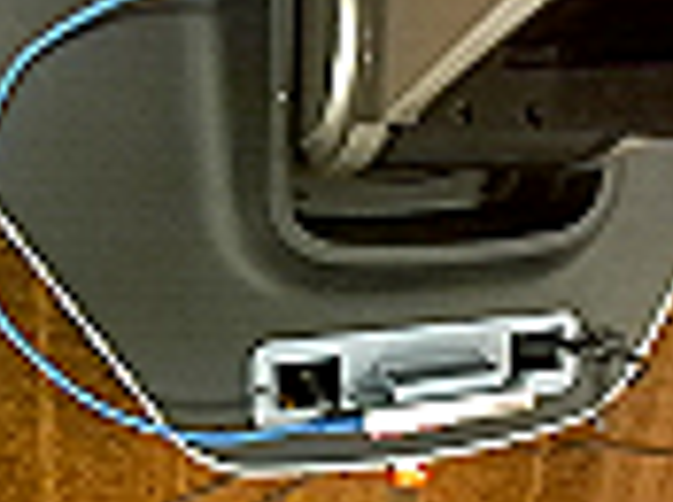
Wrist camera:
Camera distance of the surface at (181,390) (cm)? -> about 37.9 cm
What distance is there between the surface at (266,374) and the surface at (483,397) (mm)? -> about 127 mm
